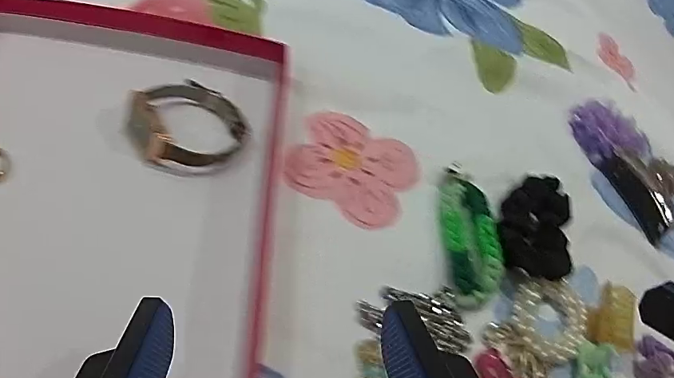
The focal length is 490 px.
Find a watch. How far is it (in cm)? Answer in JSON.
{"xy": [146, 127], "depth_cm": 24.0}
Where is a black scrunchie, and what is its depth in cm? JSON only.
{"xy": [537, 210], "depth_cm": 27.2}
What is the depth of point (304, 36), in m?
0.330
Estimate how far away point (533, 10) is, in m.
0.482
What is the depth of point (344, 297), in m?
0.228
